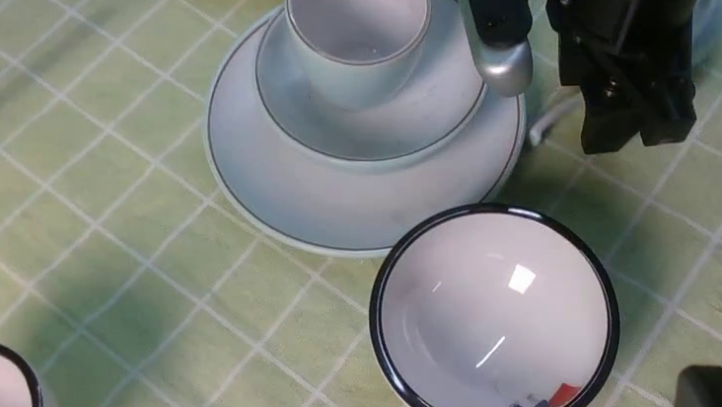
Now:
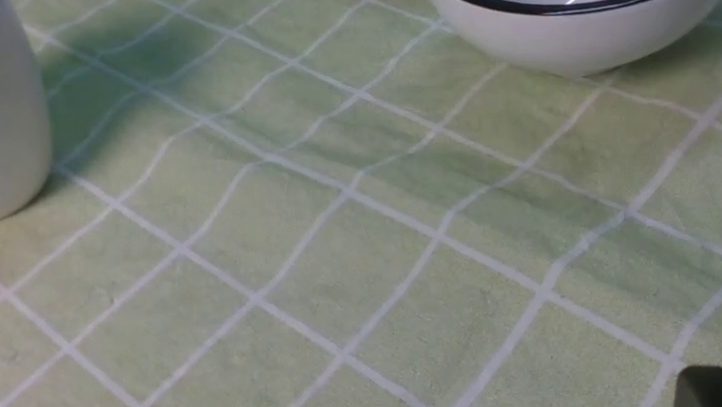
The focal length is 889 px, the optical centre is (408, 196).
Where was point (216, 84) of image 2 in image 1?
[194, 367]
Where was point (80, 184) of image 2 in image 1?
out of view
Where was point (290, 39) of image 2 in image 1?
[252, 316]
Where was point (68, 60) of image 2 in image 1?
[55, 321]
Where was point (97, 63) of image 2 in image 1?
[83, 329]
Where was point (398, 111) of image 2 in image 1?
out of view
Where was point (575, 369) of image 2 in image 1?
out of view
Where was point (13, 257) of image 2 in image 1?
out of view
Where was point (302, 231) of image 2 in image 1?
out of view
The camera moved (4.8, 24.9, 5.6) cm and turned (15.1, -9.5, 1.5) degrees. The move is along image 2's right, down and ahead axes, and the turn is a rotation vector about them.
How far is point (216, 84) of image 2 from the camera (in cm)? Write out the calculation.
Same point in image 1: (194, 367)
Lens distortion: small
Without the rotation = (194, 367) rotated by (-15.1, 9.5, -1.5) degrees = (342, 626)
Shift in y = 626 - 84 = 542 px
Pixels from centre = 626 - 196 = 430 px
Depth = (focal length * move down - pixels from centre * move ahead) / shift = (889 * 24.9 - 430 * 5.6) / 542 = (22136.1 - 2408) / 542 = 19728.1 / 542 = 36.4 cm
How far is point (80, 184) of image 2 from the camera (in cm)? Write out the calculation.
Same point in image 1: out of view, so can't triangulate
Depth ~ 33.7 cm
